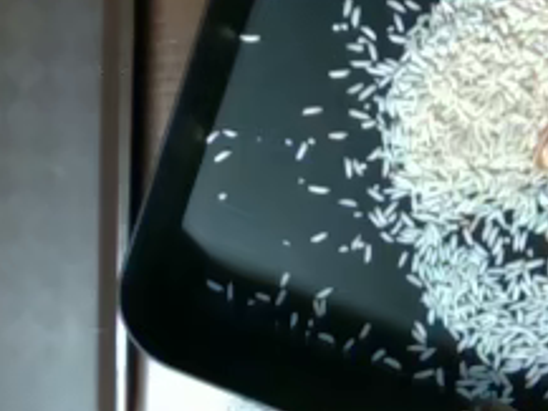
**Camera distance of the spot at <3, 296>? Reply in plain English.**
312mm or so.

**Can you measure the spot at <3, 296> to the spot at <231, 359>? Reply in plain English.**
Roughly 93mm.

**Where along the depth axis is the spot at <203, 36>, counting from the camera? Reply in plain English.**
Roughly 258mm from the viewpoint.

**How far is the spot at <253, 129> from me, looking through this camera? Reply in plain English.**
The depth is 286mm.

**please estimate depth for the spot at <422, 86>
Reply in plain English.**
It's roughly 276mm from the lens.

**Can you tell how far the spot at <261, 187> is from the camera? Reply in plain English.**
It's about 292mm away.

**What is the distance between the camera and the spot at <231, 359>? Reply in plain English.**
It's about 297mm away.

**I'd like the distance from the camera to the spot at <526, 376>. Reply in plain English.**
Approximately 303mm.

